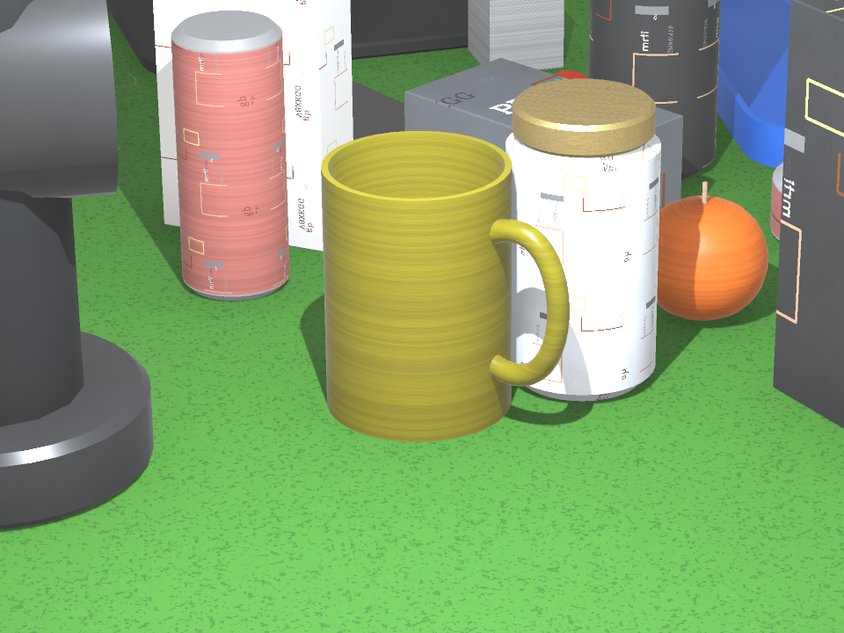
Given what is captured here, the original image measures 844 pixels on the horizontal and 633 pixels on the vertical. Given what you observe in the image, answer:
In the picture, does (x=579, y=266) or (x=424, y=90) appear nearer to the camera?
(x=579, y=266)

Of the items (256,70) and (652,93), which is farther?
(652,93)

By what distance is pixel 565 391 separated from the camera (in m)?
1.281

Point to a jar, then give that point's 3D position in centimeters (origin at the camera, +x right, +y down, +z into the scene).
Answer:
(592,229), at (7.4, -3.8, 124.7)

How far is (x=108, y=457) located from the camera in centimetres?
119.6

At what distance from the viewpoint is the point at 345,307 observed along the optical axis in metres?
1.242

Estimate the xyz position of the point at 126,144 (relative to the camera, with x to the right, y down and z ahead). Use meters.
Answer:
(-0.165, -0.096, 1.587)

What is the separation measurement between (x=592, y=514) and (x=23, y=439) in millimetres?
239

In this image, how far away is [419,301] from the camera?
1.226 meters

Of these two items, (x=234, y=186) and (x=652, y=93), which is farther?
(x=652, y=93)

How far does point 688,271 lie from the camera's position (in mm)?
1334

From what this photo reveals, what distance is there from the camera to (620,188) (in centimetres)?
124.3

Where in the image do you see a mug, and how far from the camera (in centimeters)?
(426, 286), 122.3 centimeters

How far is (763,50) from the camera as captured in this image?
67.36 inches

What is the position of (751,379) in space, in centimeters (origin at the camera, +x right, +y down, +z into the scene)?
(15.1, 2.9, 130.8)

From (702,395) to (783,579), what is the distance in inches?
6.64

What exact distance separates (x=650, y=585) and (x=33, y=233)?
0.949 ft

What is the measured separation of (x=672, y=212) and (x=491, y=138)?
124 millimetres

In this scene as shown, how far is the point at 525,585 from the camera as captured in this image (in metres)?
1.139
